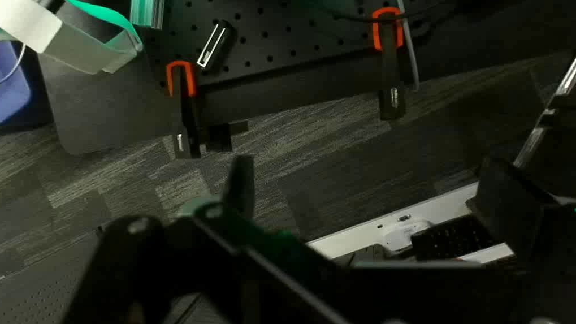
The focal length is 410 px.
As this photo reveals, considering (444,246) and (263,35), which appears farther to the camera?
(444,246)

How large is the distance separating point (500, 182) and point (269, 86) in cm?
30.7

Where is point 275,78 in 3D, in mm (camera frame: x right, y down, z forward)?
(-13, -85, 423)

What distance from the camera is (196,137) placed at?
0.447 metres

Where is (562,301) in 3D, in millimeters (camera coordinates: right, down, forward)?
(49, 25, 74)

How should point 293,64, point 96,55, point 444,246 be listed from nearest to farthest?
1. point 96,55
2. point 293,64
3. point 444,246

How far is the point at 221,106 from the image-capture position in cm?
44.3

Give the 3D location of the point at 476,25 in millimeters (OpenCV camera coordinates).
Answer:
(174, -126, 379)

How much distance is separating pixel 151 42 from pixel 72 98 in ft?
0.428

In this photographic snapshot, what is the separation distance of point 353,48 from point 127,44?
0.222 metres

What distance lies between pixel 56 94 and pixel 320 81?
316 millimetres

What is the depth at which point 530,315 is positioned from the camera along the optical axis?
2.80 inches

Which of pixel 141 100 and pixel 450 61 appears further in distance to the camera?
pixel 141 100

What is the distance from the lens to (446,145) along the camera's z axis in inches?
55.79

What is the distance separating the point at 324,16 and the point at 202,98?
6.08 inches

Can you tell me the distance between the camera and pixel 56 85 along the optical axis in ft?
1.604

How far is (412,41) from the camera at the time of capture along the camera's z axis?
1.273 ft

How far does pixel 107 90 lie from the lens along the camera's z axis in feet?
1.553

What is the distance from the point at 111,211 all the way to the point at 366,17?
5.370ft

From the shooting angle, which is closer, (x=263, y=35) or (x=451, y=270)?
(x=451, y=270)

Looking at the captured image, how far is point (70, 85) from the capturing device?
484 millimetres

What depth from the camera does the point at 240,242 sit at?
9.6cm

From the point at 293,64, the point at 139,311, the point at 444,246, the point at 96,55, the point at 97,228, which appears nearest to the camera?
the point at 139,311
